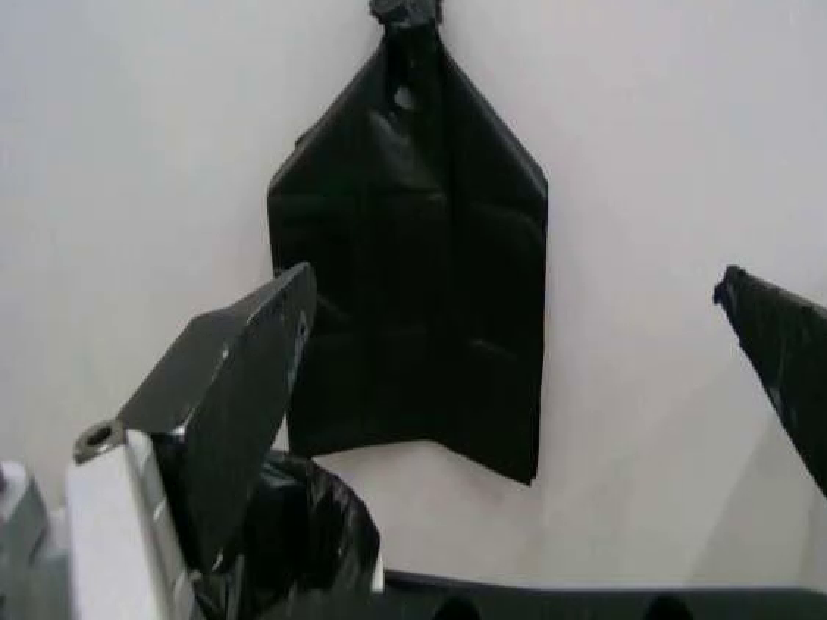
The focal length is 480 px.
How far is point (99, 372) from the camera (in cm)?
63.2
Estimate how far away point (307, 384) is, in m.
0.543
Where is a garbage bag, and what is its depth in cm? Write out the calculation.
Position in the image: (409, 197)
Endpoints: (267, 209), (545, 217)
Span in pixels = sqrt((545 - 267)^2 + (217 - 209)^2) = 278 px
Actual span: about 28.7 cm
Distance = focal length * actual span / span in pixels = 480 * 28.7 / 278 = 49.6 cm
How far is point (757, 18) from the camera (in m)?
0.455
